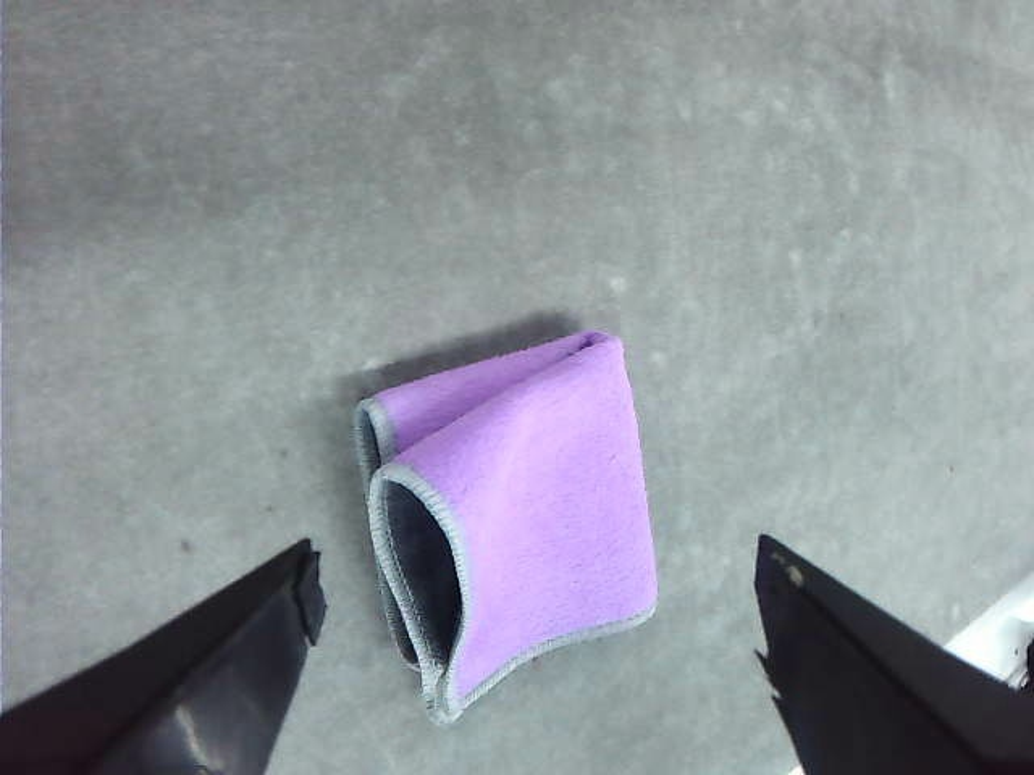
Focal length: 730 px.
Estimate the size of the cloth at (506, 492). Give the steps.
Real size ~ 12.6 cm
Edge pixels: (480, 361), (539, 653)
Apparent size = sqrt((539 - 480)**2 + (653 - 361)**2) = 298 px
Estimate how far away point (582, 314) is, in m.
0.334
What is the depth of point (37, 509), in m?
0.226
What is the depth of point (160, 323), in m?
0.241
